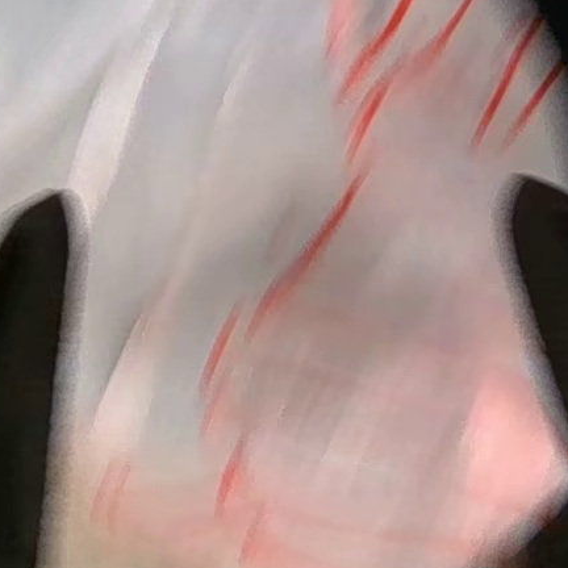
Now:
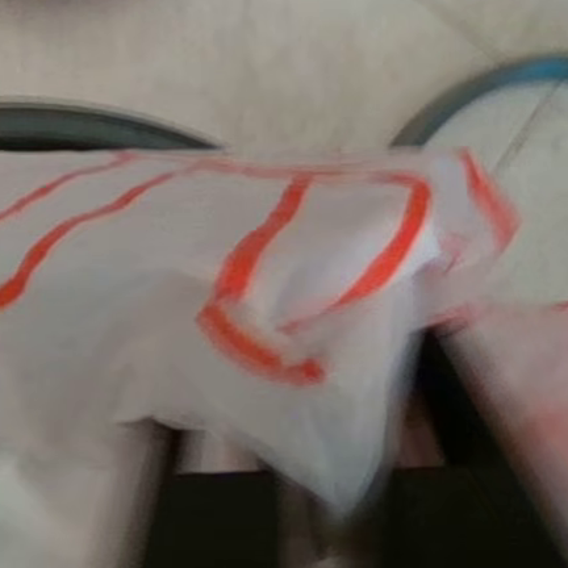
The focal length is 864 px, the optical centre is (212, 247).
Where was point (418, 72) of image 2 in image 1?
out of view
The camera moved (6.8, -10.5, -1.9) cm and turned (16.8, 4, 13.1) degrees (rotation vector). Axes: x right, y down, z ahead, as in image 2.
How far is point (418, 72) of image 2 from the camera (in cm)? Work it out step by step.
Match in image 1: out of view, so can't triangulate
Depth ≈ 52.6 cm
